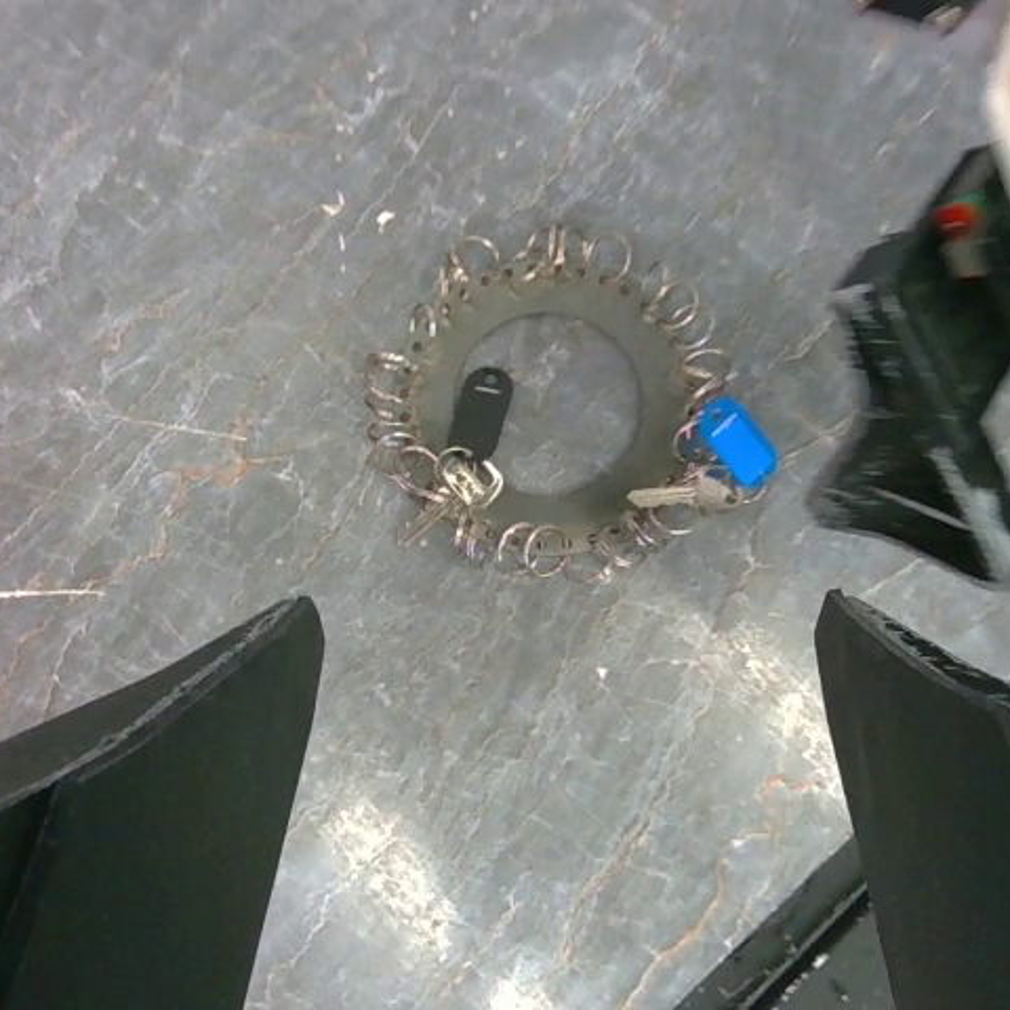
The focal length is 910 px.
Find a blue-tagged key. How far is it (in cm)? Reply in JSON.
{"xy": [731, 432], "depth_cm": 40.5}
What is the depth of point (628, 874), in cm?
38.5
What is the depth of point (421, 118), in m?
0.439
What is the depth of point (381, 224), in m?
0.428
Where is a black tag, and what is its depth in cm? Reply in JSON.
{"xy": [482, 405], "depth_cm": 41.1}
